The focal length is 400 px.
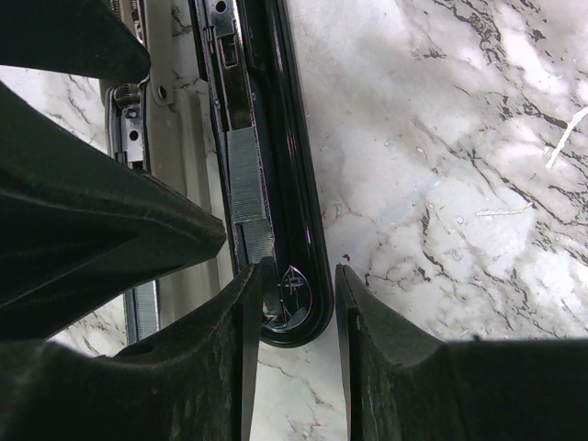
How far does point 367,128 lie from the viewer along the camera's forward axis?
6.25 inches

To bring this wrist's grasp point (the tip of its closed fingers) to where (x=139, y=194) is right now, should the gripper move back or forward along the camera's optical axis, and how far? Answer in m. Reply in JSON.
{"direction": "back", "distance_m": 0.068}

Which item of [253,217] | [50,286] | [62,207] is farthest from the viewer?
[253,217]

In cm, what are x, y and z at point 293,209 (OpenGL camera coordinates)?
(0.0, 0.4, -15.4)

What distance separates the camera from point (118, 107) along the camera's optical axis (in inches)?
6.42

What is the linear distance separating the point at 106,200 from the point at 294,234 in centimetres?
9.2

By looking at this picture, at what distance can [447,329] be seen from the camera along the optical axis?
155 millimetres

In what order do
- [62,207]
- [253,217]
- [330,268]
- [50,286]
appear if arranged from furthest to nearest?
[330,268] > [253,217] > [50,286] > [62,207]

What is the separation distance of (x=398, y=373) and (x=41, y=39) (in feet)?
0.472

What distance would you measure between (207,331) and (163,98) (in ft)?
0.376

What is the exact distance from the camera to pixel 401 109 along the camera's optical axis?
0.154 metres

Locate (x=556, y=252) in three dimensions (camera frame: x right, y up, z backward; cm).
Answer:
(9.7, -1.2, -14.2)

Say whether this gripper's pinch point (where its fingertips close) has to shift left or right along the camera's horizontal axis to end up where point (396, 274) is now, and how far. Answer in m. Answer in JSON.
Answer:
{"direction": "right", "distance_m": 0.039}

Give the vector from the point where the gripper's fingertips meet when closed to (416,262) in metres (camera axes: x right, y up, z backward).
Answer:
(0.046, 0.003, -0.008)

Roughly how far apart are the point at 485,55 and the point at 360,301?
0.107m

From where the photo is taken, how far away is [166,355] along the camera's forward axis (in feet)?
0.229

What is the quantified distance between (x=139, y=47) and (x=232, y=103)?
0.038 meters

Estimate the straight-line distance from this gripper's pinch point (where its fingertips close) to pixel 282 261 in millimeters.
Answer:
9

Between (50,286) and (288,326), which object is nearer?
(50,286)

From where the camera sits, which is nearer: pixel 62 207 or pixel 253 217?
pixel 62 207

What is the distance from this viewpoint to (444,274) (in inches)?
6.07

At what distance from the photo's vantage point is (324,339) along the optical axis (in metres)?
0.171

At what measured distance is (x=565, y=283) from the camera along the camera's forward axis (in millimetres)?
142

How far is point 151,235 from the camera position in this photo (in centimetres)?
9.4

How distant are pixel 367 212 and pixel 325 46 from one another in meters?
0.070

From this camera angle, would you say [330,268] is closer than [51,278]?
No

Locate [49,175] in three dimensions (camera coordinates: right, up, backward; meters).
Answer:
(-0.034, 0.006, -0.056)
